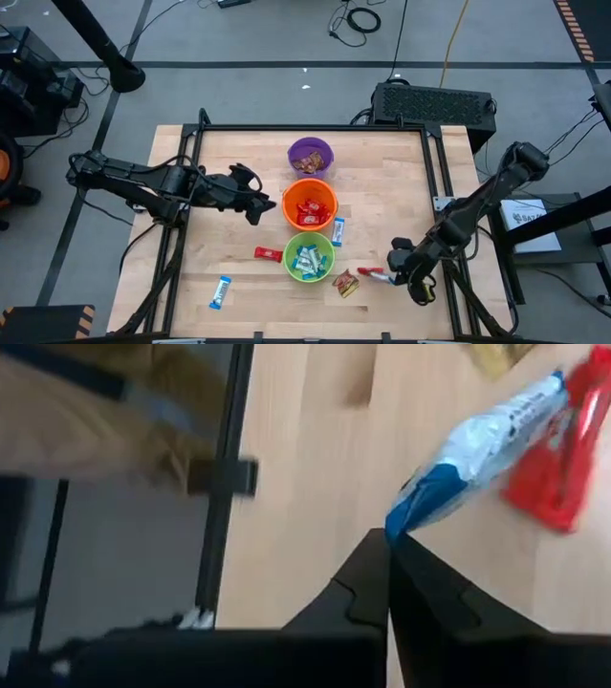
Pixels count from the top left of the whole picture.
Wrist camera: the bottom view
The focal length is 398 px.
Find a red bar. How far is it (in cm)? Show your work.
Pixel: (573, 451)
Edges: (534, 519), (600, 344)
Apparent size = √((600 - 534)² + (519 - 344)²) = 187 px
Actual size ≈ 8.0 cm
Distance from the camera = focal length × actual size / apparent size = 398 × 8.0 / 187 = 17.0 cm
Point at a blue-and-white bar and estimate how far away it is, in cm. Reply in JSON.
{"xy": [487, 451], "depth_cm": 9.7}
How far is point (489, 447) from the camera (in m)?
0.098
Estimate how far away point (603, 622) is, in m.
0.170
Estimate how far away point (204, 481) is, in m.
0.276
